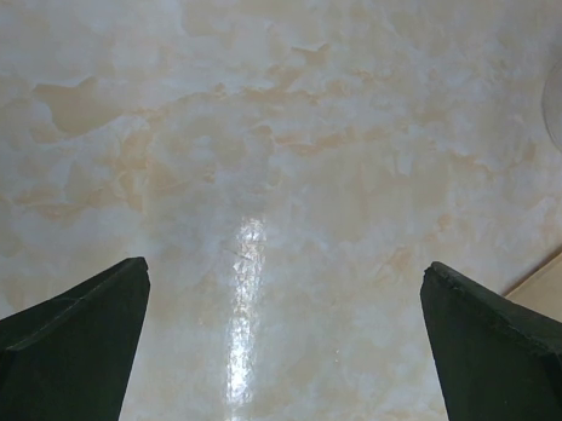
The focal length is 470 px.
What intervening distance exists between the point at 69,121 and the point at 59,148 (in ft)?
0.048

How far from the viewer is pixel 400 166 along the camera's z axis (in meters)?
0.336

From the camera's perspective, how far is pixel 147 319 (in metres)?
0.261

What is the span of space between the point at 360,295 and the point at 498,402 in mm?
229

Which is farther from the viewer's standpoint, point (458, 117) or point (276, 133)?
point (458, 117)

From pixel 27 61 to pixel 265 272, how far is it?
173 millimetres

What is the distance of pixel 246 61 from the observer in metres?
0.285

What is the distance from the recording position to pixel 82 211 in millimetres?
246

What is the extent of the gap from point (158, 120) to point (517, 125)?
0.960ft

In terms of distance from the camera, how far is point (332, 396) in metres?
0.314

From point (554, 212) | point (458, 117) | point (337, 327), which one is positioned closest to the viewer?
point (337, 327)

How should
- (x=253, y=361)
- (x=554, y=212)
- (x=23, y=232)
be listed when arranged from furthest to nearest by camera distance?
(x=554, y=212), (x=253, y=361), (x=23, y=232)

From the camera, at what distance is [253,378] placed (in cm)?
29.0

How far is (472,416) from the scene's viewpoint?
10.8cm

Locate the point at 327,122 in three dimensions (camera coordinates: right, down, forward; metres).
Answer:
(0.030, -0.057, 0.310)

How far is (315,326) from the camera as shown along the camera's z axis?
0.308 m

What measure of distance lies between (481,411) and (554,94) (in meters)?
0.388

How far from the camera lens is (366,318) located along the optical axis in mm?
325

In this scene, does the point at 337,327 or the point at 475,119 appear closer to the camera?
the point at 337,327

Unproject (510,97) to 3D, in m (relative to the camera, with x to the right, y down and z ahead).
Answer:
(0.187, -0.092, 0.385)

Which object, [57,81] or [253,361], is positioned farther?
[253,361]

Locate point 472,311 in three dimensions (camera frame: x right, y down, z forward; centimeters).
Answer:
(4.4, 2.3, 10.8)

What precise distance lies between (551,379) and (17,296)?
0.236 metres
